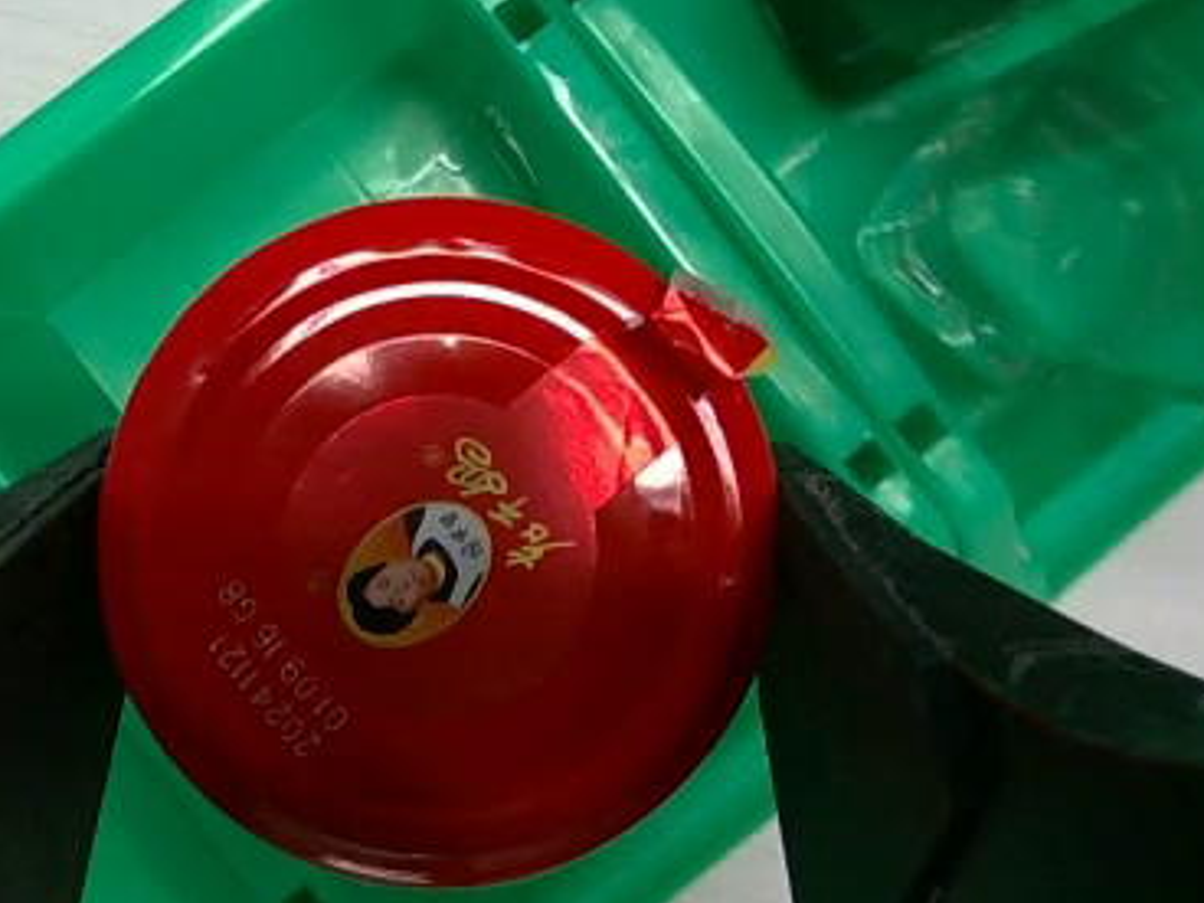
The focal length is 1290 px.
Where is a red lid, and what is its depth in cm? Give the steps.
Position in the image: (440, 489)
Endpoints: (438, 201), (438, 881)
Apparent span = 881 − 201 = 680 px
Real span ≈ 6.4 cm
Distance from the camera = focal length × real span ÷ apparent span = 1290 × 6.4 ÷ 680 = 12.1 cm
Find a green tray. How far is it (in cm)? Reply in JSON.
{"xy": [512, 14], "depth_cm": 20.1}
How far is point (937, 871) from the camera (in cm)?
8.4
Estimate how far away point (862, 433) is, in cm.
19.9
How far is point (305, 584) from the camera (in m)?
0.120
